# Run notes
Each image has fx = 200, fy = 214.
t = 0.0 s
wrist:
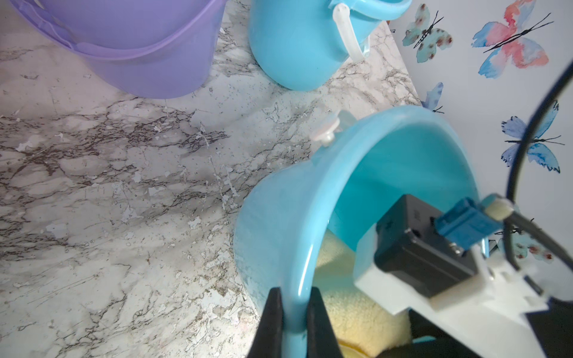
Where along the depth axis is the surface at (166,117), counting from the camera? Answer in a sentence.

In camera coordinates, the surface at (166,117) has a depth of 0.267 meters.

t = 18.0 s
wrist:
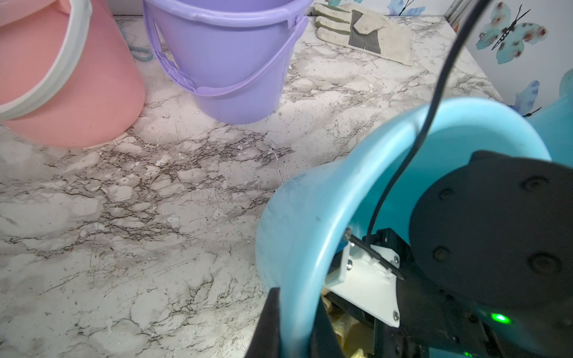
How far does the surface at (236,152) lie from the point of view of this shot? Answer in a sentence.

The surface at (236,152) lies at roughly 0.320 meters from the camera.

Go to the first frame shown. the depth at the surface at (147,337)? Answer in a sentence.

Along the camera's viewing axis, the surface at (147,337) is 0.208 meters out.

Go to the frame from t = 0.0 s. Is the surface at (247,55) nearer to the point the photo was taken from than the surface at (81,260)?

No.

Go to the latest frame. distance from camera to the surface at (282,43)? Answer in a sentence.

The surface at (282,43) lies at roughly 0.213 meters from the camera.

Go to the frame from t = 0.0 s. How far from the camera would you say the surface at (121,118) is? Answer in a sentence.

The surface at (121,118) lies at roughly 0.245 meters from the camera.

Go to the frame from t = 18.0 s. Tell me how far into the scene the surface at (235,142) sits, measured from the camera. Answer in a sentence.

The surface at (235,142) sits 0.326 meters from the camera.

